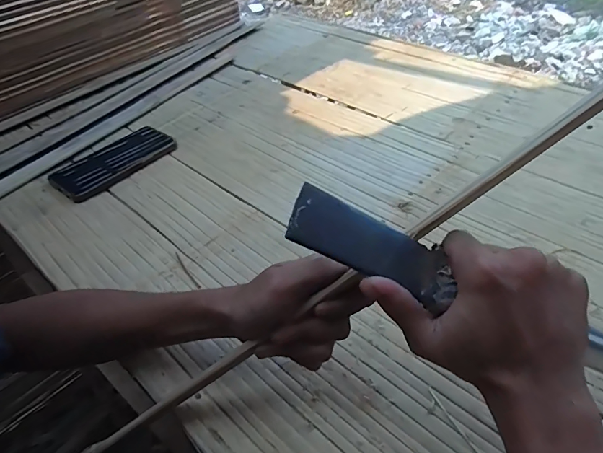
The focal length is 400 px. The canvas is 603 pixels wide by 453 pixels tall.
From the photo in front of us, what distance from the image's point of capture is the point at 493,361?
226 mm

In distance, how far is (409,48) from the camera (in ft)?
2.69

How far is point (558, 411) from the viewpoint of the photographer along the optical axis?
0.21 m

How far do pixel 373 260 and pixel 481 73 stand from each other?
67.1 cm

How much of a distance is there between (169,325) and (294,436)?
0.422 feet

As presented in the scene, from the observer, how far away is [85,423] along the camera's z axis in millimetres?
1066

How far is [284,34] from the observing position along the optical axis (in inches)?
35.69

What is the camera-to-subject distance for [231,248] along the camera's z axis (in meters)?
0.46

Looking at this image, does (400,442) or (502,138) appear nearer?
(400,442)

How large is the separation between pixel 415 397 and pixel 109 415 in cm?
104.0

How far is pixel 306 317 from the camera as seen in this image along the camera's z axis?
269 mm

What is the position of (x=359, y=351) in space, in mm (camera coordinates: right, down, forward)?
(52, 112, 360)

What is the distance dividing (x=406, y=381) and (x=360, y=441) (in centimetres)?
6.4

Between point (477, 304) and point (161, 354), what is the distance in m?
0.27

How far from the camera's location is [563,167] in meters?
0.54

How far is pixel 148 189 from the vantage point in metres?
0.55

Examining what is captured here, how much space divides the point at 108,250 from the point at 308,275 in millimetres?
302

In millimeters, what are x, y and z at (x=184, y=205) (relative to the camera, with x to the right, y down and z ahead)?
(-152, -28, 524)

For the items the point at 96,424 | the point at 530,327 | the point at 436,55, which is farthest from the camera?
the point at 96,424

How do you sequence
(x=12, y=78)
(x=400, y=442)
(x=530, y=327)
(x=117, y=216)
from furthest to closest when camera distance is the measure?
(x=12, y=78) → (x=117, y=216) → (x=400, y=442) → (x=530, y=327)

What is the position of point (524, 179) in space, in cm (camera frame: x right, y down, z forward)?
(28.6, -6.0, 51.6)

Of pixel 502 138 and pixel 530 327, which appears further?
pixel 502 138

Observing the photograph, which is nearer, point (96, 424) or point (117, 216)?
point (117, 216)
